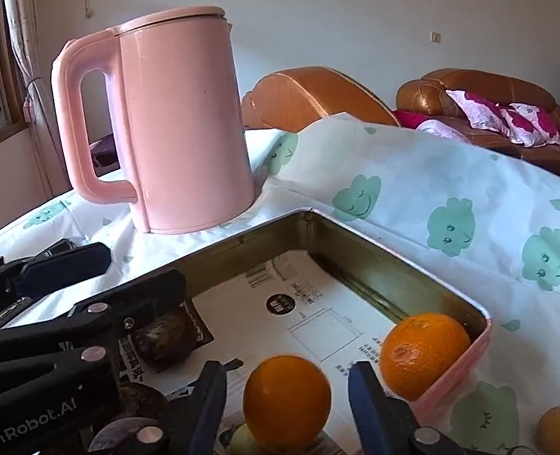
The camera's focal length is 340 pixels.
which one closer to camera, the spot at (244,92) or the spot at (495,343)? Reply in plain English.
The spot at (495,343) is closest.
Need depth of the spot at (336,422) from the camera. Reply in plain English.
The depth is 14.4 cm.
How much distance lies between the spot at (370,446) and the spot at (244,92), point to point? Reply in plain English.
Approximately 238.0 cm.
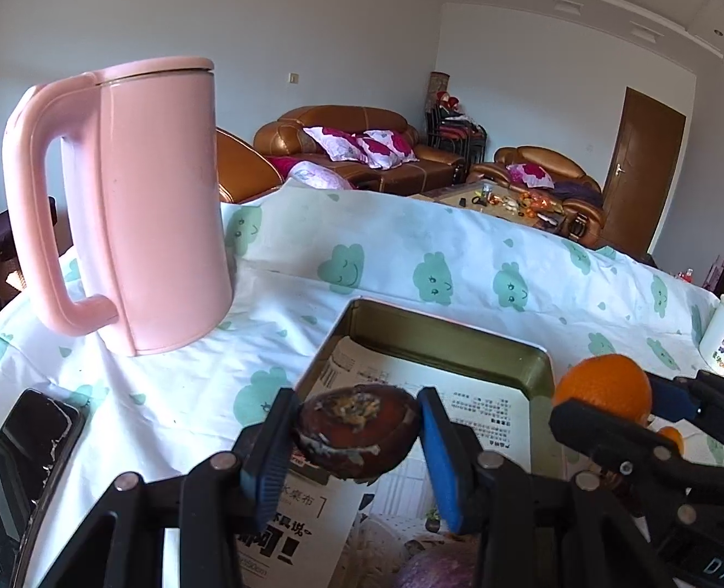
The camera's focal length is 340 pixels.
which one closer to camera, the spot at (439,196) or the spot at (624,161)? Reply in plain English.
The spot at (439,196) is closest.
Need depth of the spot at (269,154) from the camera. Reply in plain English.
The depth is 230.8 cm.
How much distance lies between the spot at (624,161) and the spot at (161,79), point to point? Reply in plain English.
Approximately 469.5 cm.
